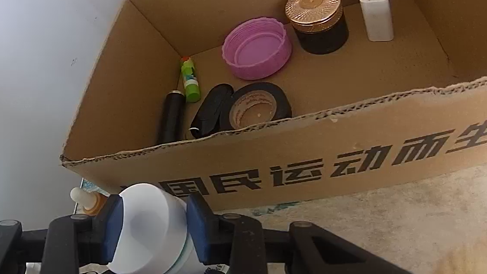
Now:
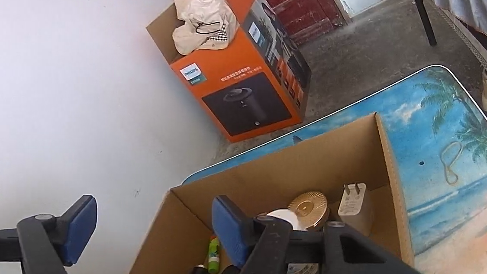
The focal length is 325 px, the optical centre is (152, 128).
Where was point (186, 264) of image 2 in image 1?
[156, 93]
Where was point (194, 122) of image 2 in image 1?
out of view
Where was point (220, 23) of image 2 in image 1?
out of view
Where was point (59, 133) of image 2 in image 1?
out of view
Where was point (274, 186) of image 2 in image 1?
out of view
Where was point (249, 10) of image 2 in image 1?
out of view
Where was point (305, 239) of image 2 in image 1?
on the gripper
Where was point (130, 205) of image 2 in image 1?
[67, 75]
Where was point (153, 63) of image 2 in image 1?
out of view
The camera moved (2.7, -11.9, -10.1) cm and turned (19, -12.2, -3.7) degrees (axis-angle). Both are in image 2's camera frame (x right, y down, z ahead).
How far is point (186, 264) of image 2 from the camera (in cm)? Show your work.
Same point in image 1: (156, 93)
Lens distortion: too large to triangulate
Estimated depth ≈ 44.1 cm
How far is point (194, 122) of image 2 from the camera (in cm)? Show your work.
Same point in image 1: out of view, so can't triangulate
Estimated depth ≈ 164.9 cm
